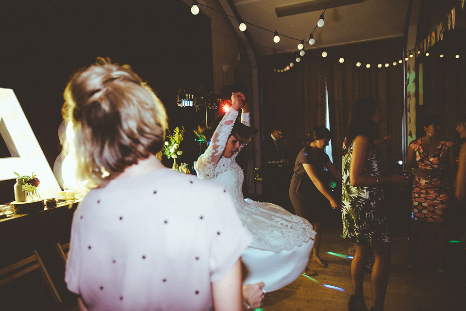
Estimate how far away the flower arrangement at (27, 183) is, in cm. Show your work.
Edges: (15, 171), (29, 198)
Real size ≈ 25.5 cm
Size in pixels = sqrt((29 - 15)^2 + (198 - 171)^2) = 30 px
Focal length ≈ 270 px
Distance from the camera = focal length * real size / size in pixels = 270 * 25.5 / 30 = 229.5 cm
